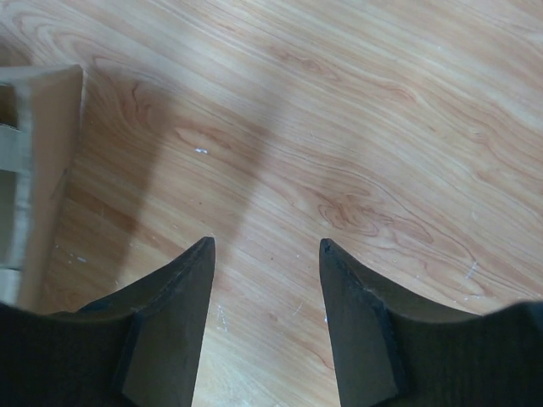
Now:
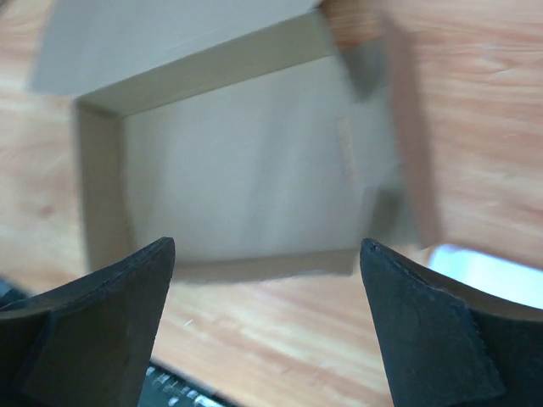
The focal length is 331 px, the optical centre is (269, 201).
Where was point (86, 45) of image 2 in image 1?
out of view
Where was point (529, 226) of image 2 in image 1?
out of view
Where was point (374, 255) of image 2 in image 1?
on the gripper
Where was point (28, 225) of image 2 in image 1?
out of view
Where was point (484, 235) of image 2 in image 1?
out of view
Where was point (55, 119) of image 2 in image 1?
out of view
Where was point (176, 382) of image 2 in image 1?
out of view
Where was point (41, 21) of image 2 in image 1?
out of view
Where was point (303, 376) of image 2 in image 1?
out of view
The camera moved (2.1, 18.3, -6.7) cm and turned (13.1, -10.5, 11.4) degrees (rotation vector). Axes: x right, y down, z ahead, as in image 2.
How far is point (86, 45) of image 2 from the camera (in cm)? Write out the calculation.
In image 1: out of view, so can't triangulate
Depth: about 35.1 cm
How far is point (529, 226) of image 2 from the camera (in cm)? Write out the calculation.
In image 1: out of view, so can't triangulate
Depth: about 24.6 cm
